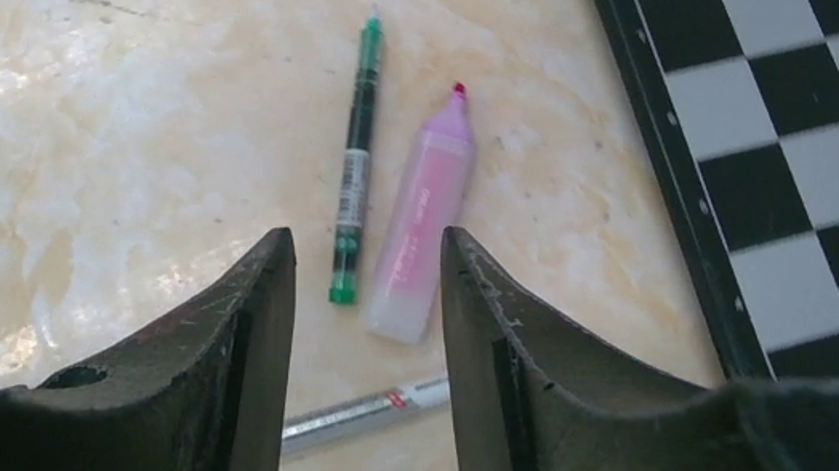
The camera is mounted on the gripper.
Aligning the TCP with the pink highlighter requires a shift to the right.
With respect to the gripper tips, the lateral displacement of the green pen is 0.8 centimeters to the left.
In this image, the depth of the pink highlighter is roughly 26.5 centimeters.
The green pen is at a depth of 26.6 centimeters.
